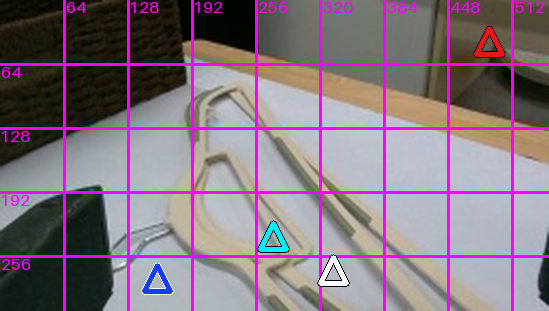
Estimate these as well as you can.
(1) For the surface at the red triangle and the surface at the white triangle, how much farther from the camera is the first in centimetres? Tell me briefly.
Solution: Around 110.4 centimeters, I think.
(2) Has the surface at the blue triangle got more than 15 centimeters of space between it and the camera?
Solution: yes
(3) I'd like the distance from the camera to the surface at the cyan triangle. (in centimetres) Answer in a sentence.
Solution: I'd say 34.1 centimeters.
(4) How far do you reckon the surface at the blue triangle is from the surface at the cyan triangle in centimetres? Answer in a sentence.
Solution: They're about 8.6 centimeters apart.
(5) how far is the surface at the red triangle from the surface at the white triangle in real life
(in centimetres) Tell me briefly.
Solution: Around 133.2 centimeters.
